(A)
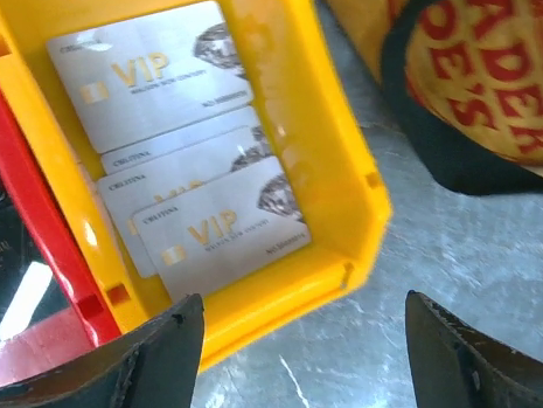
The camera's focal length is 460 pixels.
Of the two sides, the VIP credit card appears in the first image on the left.
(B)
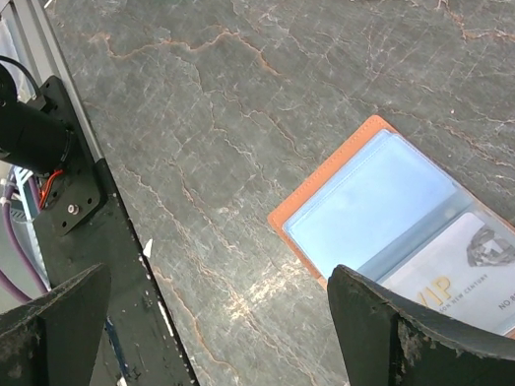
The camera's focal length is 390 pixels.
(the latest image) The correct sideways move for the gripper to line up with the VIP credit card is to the right.
